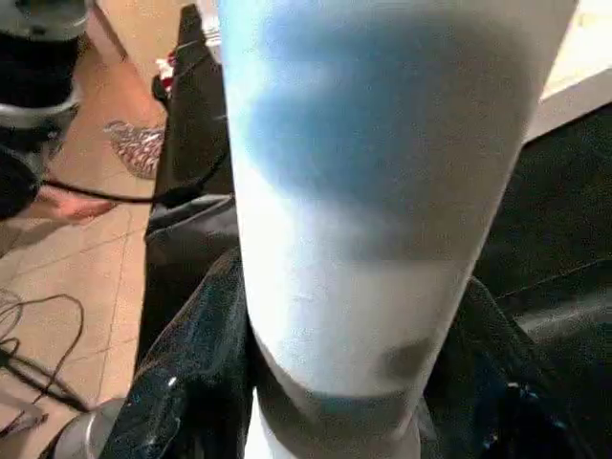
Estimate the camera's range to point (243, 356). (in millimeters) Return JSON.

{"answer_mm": 68}

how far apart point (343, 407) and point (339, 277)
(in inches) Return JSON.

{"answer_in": 1.3}

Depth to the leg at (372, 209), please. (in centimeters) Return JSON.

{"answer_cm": 4.9}

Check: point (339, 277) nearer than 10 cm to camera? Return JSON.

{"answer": true}

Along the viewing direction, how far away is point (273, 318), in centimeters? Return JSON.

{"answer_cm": 6.5}

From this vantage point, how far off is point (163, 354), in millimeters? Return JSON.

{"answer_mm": 61}

